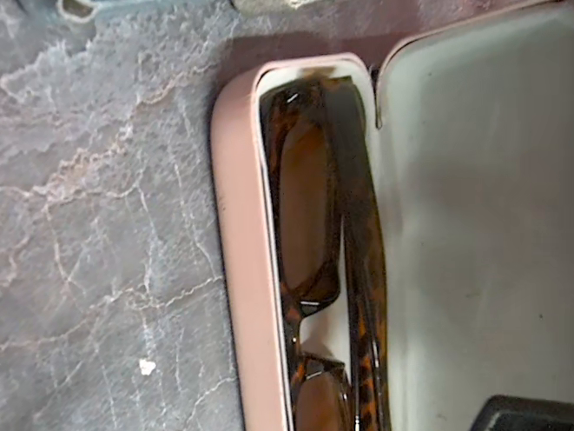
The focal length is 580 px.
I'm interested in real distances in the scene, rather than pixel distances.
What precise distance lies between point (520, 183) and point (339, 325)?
0.200ft

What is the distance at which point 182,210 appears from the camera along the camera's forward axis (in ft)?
0.542

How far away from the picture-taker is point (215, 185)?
0.571ft

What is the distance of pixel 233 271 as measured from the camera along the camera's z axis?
176 millimetres

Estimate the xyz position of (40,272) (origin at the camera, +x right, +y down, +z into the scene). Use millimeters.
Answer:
(-53, 10, 121)

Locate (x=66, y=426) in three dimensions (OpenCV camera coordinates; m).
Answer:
(-0.049, 0.045, 0.125)

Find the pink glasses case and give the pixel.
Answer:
[242,314]

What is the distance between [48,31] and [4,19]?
0.037ft

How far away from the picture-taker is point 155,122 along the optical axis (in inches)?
6.13

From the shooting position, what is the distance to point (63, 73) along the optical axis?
0.130 meters

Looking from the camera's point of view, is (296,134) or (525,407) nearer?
(525,407)

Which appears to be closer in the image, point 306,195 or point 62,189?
point 62,189

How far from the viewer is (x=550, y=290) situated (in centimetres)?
19.5

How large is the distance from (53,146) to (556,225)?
13.4cm

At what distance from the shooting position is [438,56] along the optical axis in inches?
8.21

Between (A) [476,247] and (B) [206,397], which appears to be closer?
(B) [206,397]

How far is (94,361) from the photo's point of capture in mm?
133
